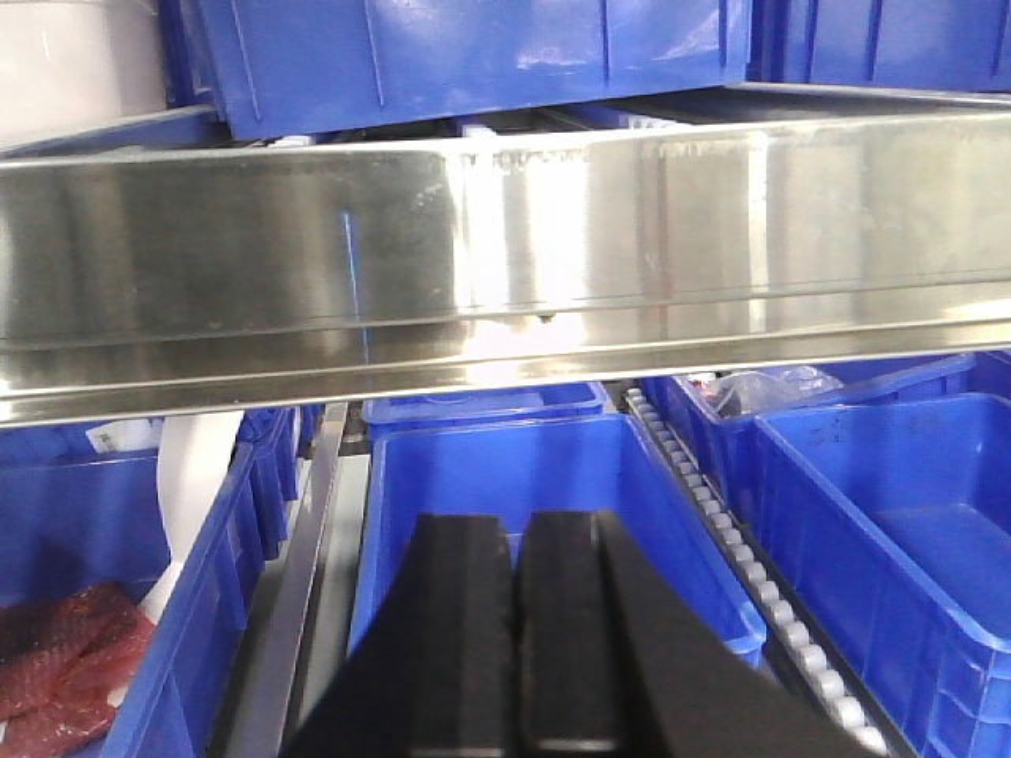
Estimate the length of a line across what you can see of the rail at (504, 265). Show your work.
Real size ≈ 9.5 cm
Edges: (495, 143), (513, 382)
Size in the image = sqrt((513 - 495)^2 + (382 - 143)^2) = 240 px
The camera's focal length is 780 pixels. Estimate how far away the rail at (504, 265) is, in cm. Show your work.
Depth = focal length * real size / size in the image = 780 * 9.5 / 240 = 30.9 cm
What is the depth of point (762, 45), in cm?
88.0
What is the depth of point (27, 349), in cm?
29.3
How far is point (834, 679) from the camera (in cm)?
75.4
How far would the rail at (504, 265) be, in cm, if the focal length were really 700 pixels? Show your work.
Depth = focal length * real size / size in the image = 700 * 9.5 / 240 = 27.7 cm
